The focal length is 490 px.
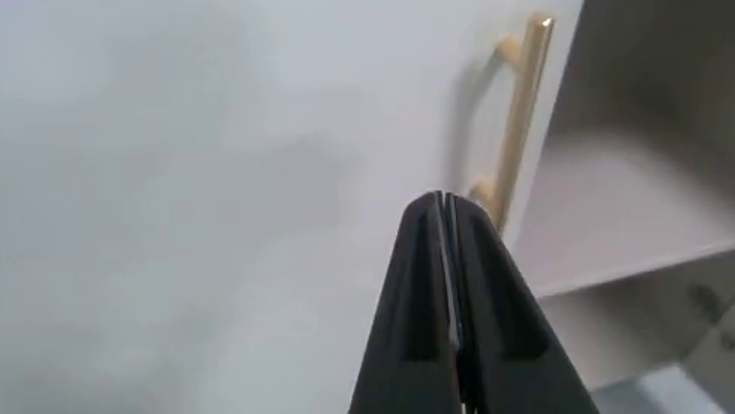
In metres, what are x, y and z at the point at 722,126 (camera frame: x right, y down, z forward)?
(0.442, -0.101, 0.573)

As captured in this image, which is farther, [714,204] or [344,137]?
[714,204]

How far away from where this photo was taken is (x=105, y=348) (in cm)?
33.5

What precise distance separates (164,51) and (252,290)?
0.552 feet

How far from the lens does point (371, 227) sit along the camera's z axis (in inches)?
12.48

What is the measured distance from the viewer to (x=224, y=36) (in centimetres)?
21.3

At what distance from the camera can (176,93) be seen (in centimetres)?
22.5

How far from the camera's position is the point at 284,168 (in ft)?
0.880

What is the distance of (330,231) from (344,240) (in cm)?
1.4

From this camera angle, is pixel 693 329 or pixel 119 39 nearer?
pixel 119 39

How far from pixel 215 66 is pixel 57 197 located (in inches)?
4.08

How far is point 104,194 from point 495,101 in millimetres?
210

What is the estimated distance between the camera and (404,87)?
0.251 metres

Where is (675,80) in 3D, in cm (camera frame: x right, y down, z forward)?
(41.7, -17.2, 63.2)

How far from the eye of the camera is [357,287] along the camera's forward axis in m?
0.357

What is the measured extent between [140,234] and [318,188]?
0.100m

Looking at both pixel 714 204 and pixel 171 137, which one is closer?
pixel 171 137

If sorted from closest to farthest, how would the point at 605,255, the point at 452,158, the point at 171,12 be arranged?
1. the point at 171,12
2. the point at 452,158
3. the point at 605,255

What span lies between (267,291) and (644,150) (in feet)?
1.785

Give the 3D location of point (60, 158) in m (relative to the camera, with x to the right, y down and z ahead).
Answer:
(-0.138, -0.022, 0.234)

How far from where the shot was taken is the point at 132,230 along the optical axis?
273 millimetres

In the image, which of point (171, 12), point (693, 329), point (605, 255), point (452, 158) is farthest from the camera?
point (693, 329)

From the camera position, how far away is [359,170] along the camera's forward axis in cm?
28.2
